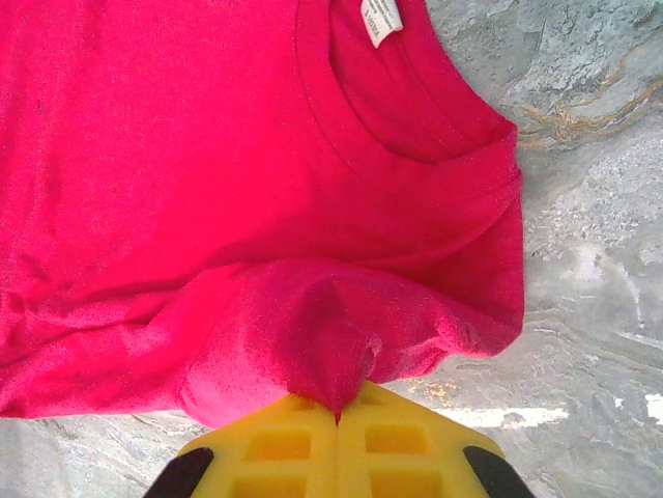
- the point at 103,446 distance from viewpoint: 338 mm
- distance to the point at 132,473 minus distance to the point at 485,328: 139 mm
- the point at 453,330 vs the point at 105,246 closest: The point at 453,330
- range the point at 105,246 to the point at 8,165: 124 mm
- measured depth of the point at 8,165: 331 mm
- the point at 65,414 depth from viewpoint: 314 mm
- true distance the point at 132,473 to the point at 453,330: 305 mm
